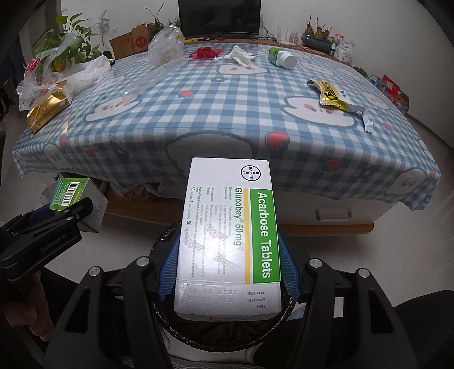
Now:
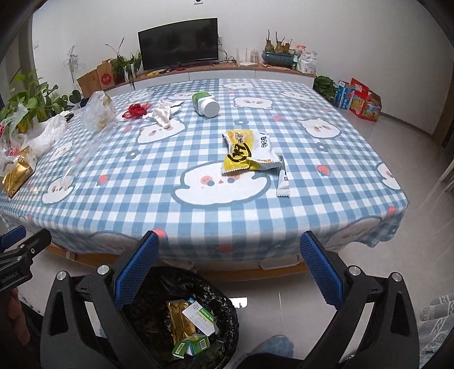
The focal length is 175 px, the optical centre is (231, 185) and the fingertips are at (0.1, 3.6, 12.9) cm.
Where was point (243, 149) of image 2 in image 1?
[332, 93]
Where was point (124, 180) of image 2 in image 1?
[218, 94]
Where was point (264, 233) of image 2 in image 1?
[365, 153]
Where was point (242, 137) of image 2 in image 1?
[329, 85]
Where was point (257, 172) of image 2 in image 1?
[345, 112]
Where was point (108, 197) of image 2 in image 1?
[201, 105]
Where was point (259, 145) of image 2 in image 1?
[340, 95]
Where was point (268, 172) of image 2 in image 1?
[352, 114]
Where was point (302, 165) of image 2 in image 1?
[372, 118]
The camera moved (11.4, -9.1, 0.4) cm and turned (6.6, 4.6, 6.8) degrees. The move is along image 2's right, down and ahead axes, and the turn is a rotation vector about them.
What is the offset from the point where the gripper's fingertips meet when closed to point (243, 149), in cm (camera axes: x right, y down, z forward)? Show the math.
In image 1: (332, 93)
Lens distortion: too large to triangulate
Depth ≈ 25.4 cm
Right of the camera = (x − centre x) × depth ÷ focal length = (243 − 231) × 25.4 ÷ 175 = 1.7 cm
Down from the camera = (y − centre y) × depth ÷ focal length = (149 − 185) × 25.4 ÷ 175 = -5.2 cm
From the fingertips = (right, down, depth) − fingertips = (1.7, -5.2, 25.4) − (0.1, 3.6, 12.9) = (1.6, -8.8, 12.5) cm
Would closing now pinch that exact spot? no
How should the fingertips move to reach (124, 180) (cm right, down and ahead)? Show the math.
In image 1: (218, 94)
Lens distortion: too large to triangulate
Depth ≈ 23.4 cm
Right of the camera ≈ -16.5 cm
Down from the camera ≈ -0.8 cm
From the fingertips = (right, down, depth) − fingertips = (-16.5, -0.8, 23.4) − (0.1, 3.6, 12.9) = (-16.6, -4.4, 10.5) cm
Would closing now pinch that exact spot? no
